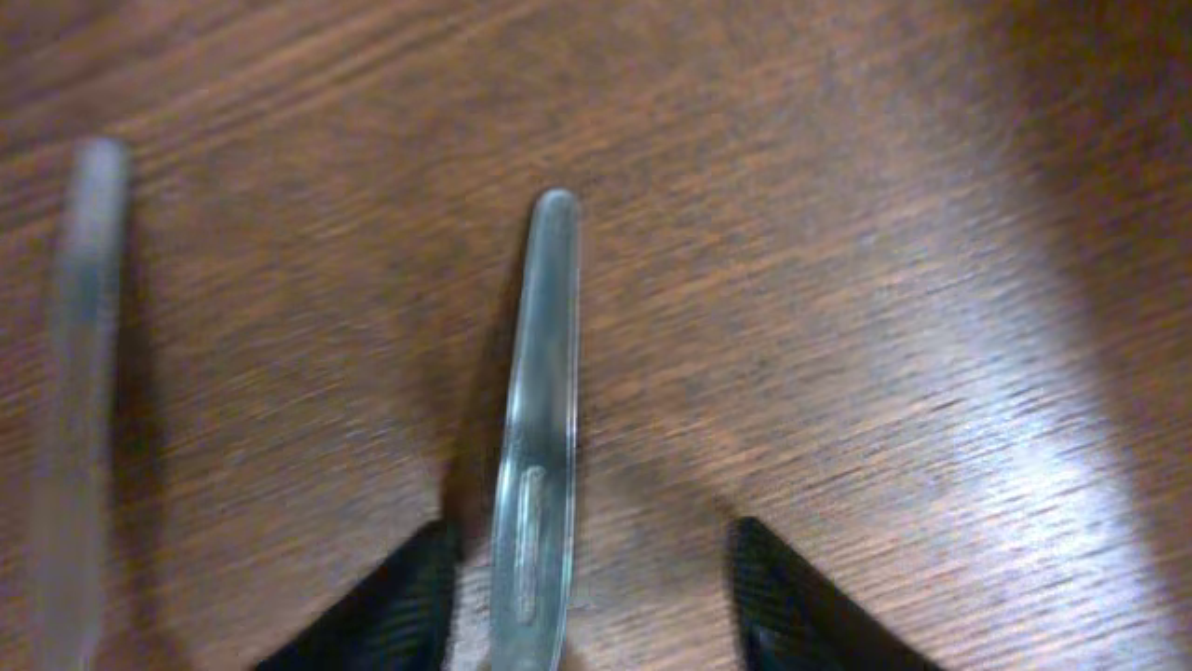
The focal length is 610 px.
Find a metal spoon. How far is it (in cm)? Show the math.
Position in the image: (542, 394)
Edges: (504, 428), (576, 431)
Size in pixels = √((576 − 504)² + (431 − 428)²) = 72 px
Actual size ≈ 1.1 cm
Distance from the camera = focal length × actual size ÷ size in pixels = 610 × 1.1 ÷ 72 = 9.3 cm
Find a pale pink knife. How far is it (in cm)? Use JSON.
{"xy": [75, 375], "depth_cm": 9.8}
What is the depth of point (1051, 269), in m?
0.089
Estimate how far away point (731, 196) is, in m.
0.089
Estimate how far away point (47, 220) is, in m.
0.093
